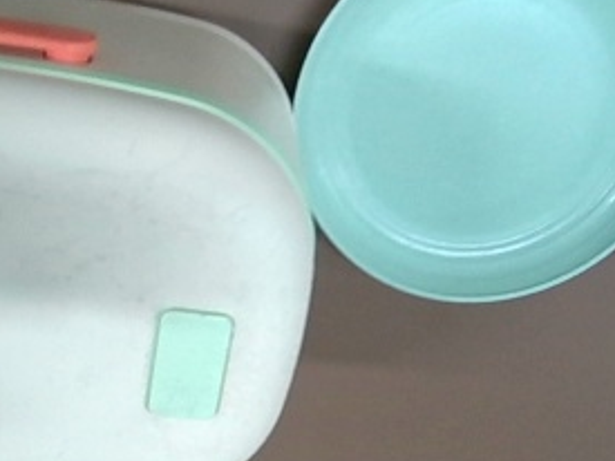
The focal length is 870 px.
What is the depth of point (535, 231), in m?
0.47
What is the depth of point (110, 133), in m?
0.27
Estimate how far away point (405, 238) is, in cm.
46.8
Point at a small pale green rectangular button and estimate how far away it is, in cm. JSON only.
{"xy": [188, 361], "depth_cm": 29.2}
